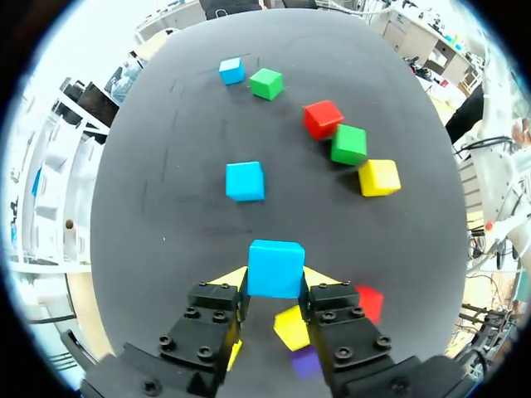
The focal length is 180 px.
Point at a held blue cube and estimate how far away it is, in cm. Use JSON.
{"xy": [275, 266], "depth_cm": 9.1}
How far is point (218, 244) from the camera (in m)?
0.172
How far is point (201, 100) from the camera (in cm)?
21.5
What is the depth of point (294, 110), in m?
0.197
